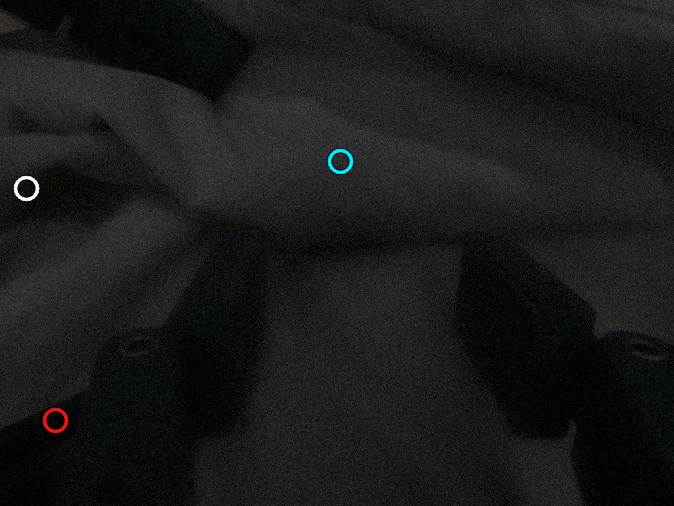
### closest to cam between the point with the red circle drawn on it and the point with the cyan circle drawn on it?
the point with the red circle drawn on it

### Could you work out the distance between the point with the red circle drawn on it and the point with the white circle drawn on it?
10 centimetres

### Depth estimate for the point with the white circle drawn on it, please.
14 centimetres

